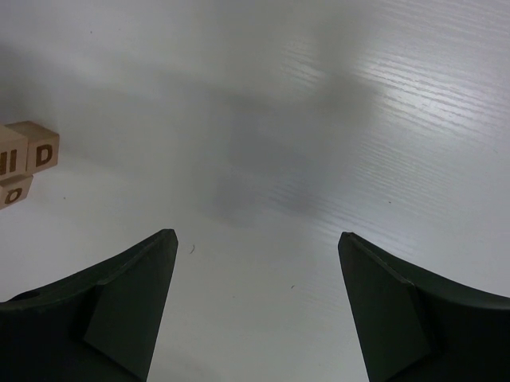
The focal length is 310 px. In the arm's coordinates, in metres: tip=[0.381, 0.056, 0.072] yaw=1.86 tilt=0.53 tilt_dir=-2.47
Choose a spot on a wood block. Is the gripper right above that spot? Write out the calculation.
Wood block: pixel (43, 141)
Going straight down, the gripper lands at: (282, 182)
Gap right in the picture ≈ -0.187 m
Gap up in the picture ≈ 0.026 m
Picture right, in the arm's axes = (cos(yaw), sin(yaw)) = (cos(1.86), sin(1.86)) = (-0.285, 0.958)
Picture up, in the arm's axes = (-sin(yaw), cos(yaw)) = (-0.958, -0.285)
Move = gap right · picture right + gap up · picture up = -0.187 · (-0.285, 0.958) + 0.026 · (-0.958, -0.285) = (0.028, -0.187) m
New position = tip + move = (0.381, 0.056) + (0.028, -0.187) = (0.409, -0.131) m
Length of the move = √(0.028² + (-0.187)²) = 0.189 m
Lined up (within 0.02 m)? 0.189 ≥ 0.02, so no
